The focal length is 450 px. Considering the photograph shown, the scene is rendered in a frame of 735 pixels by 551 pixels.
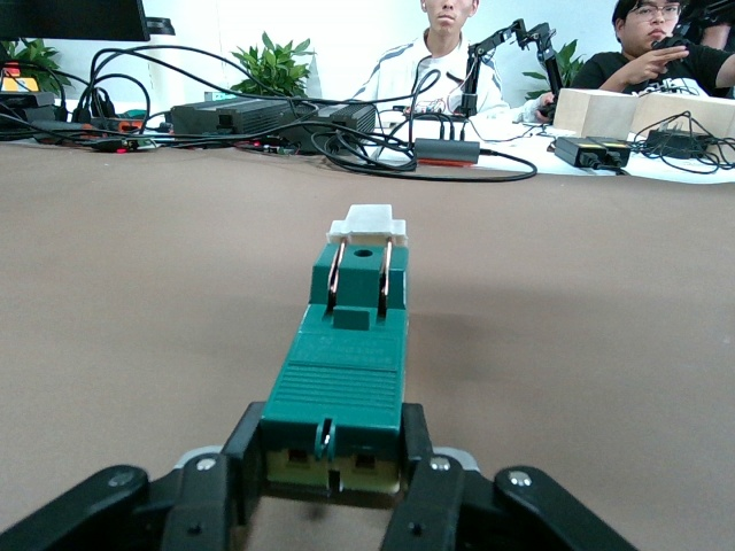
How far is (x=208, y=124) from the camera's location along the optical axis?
688 millimetres

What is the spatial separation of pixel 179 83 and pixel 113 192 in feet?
2.316

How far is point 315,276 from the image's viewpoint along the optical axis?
19.1cm

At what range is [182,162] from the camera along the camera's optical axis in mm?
567

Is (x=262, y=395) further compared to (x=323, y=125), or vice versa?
(x=323, y=125)

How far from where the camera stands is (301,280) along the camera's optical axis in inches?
11.03

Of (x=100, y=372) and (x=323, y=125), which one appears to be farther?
(x=323, y=125)

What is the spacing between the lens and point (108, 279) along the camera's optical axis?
0.273 meters

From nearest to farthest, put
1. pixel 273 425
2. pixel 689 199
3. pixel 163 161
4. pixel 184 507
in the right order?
1. pixel 184 507
2. pixel 273 425
3. pixel 689 199
4. pixel 163 161

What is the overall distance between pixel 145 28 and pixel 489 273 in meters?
0.756

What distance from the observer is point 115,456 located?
0.504ft

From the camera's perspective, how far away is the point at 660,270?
314 millimetres

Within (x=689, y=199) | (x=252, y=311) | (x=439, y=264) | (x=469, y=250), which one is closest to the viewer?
(x=252, y=311)

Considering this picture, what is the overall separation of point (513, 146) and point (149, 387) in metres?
0.746

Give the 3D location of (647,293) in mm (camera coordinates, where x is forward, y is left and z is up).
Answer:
(281, -176, -8)

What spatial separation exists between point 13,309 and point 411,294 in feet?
0.723

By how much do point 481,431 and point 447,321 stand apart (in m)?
0.079

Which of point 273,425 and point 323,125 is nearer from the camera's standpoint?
point 273,425

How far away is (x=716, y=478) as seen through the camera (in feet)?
0.504

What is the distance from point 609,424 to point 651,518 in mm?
41

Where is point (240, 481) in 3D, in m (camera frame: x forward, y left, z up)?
(0.124, 0.036, -0.056)

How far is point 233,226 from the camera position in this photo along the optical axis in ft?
1.197

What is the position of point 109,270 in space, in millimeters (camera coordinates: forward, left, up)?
(284, 168, 7)
